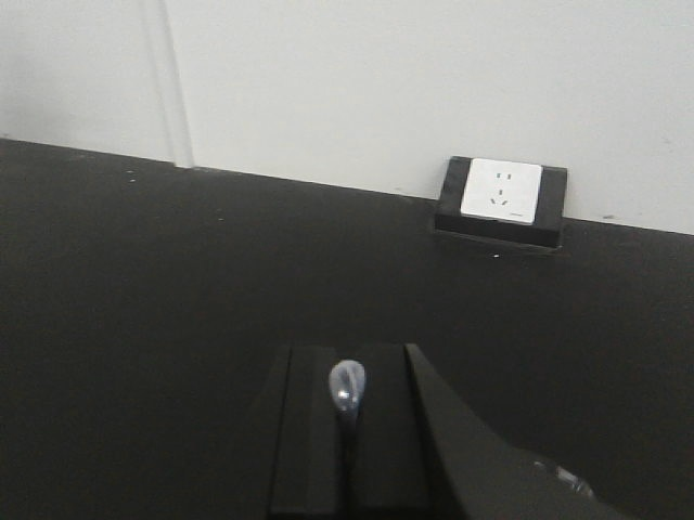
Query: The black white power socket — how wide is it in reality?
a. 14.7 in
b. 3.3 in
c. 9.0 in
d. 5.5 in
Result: d
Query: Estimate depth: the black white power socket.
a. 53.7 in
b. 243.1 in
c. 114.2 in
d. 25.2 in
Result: d
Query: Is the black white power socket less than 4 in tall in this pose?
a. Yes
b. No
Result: a
